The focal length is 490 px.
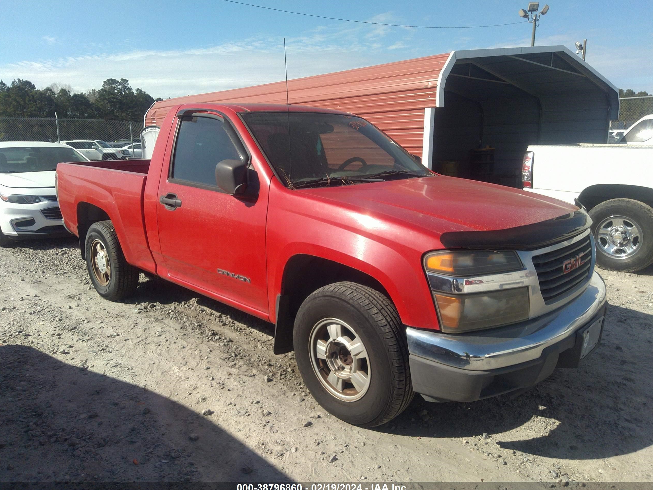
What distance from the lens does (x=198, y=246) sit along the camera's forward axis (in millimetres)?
3701

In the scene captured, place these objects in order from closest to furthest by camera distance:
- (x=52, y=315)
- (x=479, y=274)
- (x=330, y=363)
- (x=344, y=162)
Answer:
(x=479, y=274) < (x=330, y=363) < (x=344, y=162) < (x=52, y=315)

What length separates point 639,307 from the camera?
485 centimetres

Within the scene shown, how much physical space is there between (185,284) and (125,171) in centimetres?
136

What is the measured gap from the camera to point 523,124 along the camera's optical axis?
12996 millimetres

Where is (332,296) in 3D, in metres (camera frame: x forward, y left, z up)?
(2.76, -0.03, -0.29)

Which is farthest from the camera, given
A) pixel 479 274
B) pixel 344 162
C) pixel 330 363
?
pixel 344 162

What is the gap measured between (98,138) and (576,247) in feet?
89.1

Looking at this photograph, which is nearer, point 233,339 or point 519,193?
point 519,193

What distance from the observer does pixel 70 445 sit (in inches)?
107

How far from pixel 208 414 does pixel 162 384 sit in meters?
0.56

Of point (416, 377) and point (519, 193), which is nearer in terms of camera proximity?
point (416, 377)

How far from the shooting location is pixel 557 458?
2.64 meters

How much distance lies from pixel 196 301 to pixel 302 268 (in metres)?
2.33

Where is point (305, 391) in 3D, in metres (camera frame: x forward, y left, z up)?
(3.33, 0.14, -1.00)

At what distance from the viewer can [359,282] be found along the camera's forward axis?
3.03 metres

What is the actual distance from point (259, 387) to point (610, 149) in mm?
5120

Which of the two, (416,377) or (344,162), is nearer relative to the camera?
(416,377)

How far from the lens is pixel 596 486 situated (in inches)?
95.3

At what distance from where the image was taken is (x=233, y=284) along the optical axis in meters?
3.52

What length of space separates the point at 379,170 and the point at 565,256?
1.53 metres

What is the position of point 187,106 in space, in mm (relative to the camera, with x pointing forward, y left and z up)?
(4075, 1166, 1155)

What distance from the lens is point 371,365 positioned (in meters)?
2.64
